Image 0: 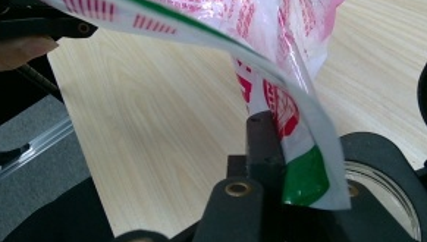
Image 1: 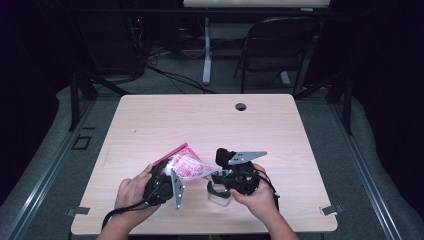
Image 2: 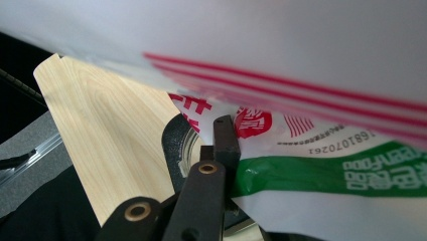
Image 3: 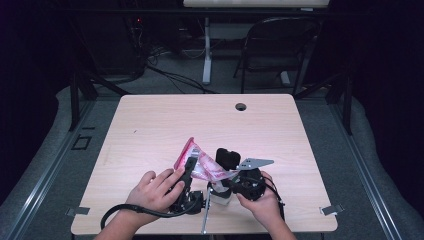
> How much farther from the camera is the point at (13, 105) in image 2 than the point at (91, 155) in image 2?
912mm.
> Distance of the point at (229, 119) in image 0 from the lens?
278mm.
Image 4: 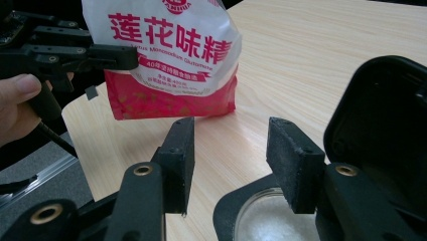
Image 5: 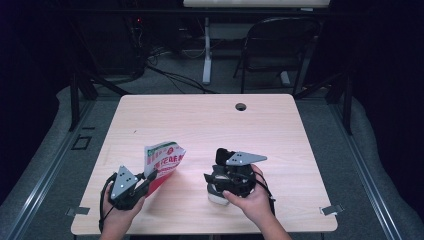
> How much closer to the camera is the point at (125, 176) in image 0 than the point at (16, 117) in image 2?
915mm.
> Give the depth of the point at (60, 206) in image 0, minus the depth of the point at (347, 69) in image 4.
144mm.
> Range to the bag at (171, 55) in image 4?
207mm.
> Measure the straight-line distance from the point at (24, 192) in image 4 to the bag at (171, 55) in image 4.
1424mm.
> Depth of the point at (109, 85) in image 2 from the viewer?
315mm.
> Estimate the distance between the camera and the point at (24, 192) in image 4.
1156mm.
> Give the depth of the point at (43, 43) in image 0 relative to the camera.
175mm.
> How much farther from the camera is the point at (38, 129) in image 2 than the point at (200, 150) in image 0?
1060mm.
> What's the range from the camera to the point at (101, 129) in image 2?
269mm.
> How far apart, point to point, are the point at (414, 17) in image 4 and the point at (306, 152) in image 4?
463mm.
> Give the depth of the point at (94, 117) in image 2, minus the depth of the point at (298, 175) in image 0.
208mm.
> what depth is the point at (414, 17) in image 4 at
366mm.
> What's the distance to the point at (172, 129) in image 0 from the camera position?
295mm.
